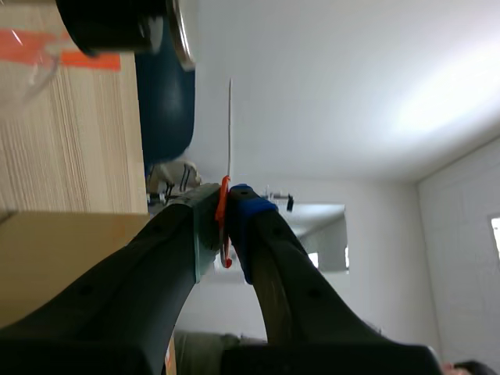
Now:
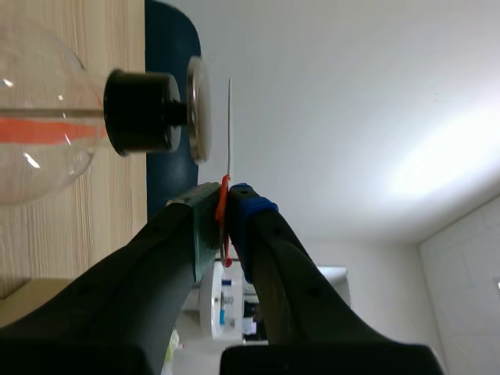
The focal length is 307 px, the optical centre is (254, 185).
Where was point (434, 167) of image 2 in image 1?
[442, 104]
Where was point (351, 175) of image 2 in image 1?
[354, 112]
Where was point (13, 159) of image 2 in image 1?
out of view
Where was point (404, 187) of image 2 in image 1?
[408, 125]
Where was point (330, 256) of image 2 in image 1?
[328, 194]
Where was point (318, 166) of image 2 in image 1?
[320, 102]
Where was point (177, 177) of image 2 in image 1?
[172, 109]
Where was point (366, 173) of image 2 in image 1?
[369, 110]
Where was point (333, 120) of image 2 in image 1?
[339, 51]
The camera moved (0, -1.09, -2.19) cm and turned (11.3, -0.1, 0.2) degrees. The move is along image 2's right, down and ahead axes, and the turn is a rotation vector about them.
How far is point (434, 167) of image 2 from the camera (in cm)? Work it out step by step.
In image 1: (442, 104)
Lens distortion: small
Without the rotation = (442, 104) rotated by (-11.3, 0.1, -0.2) degrees = (437, 166)
Parallax in x = 437 - 434 = 3 px, too small to triangulate
Depth ≈ 165.0 cm
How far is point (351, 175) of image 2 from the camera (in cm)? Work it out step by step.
In image 1: (354, 112)
Lens distortion: small
Without the rotation = (354, 112) rotated by (-11.3, 0.1, -0.2) degrees = (352, 174)
Parallax in x = 352 - 351 = 1 px, too small to triangulate
Depth ≈ 174.4 cm
